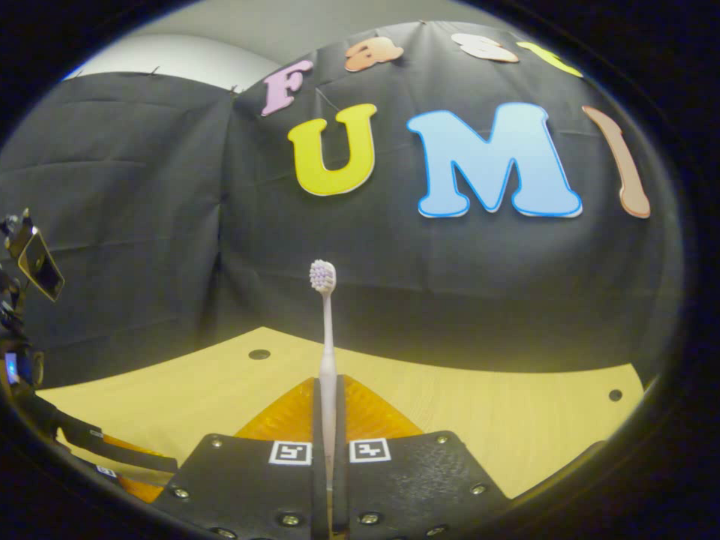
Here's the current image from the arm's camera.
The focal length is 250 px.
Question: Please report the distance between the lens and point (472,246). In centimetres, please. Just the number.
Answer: 46.8

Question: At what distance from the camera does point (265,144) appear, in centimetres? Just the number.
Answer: 76.3

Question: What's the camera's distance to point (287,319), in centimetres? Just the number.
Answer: 75.3

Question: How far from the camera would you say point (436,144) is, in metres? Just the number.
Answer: 0.486

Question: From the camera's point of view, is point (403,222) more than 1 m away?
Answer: no

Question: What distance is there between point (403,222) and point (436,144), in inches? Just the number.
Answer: 9.4

